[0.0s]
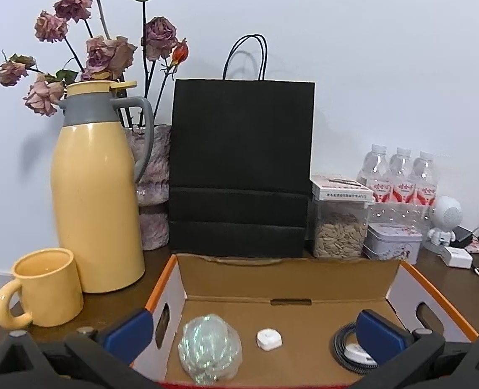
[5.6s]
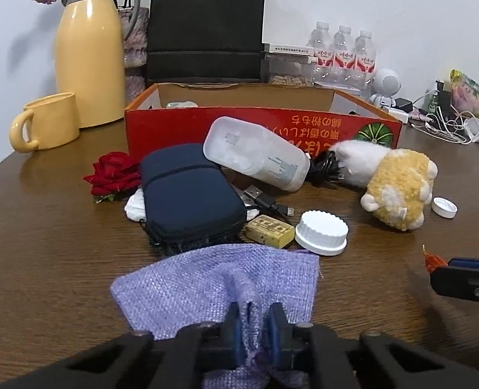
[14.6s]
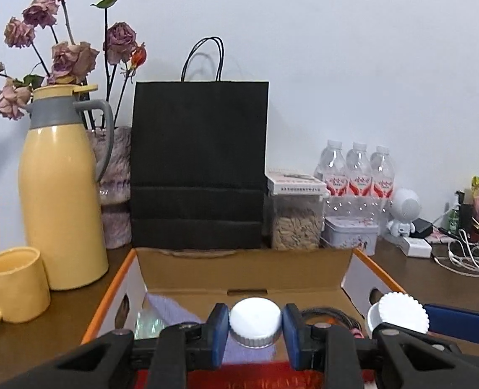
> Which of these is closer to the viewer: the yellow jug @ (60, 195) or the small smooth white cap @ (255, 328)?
small smooth white cap
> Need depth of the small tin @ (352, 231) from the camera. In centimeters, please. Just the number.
58.8
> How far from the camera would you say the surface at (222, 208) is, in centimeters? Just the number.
58.5
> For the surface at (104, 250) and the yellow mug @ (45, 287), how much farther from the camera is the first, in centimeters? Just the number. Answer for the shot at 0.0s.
9.7
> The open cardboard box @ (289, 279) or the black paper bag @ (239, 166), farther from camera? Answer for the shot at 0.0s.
black paper bag
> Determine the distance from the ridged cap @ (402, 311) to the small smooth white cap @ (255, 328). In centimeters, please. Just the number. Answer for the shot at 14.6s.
9.4
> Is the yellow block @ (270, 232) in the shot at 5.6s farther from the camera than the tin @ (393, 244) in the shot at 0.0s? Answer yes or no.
no
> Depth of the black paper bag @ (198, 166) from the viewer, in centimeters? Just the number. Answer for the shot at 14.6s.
57.1
